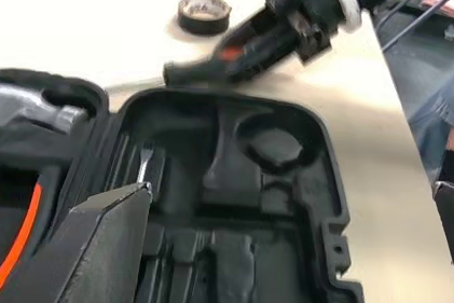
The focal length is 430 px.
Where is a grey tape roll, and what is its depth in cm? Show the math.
Pixel: (204, 15)
Opposite edges: (178, 10), (228, 20)
Apparent span = sqrt((228 - 178)^2 + (20 - 10)^2) = 51 px
Real span ≈ 4.4 cm
Depth = focal length * real span / apparent span = 430 * 4.4 / 51 = 37.1 cm
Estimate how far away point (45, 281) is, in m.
0.062
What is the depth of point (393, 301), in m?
0.232
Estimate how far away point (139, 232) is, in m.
0.096
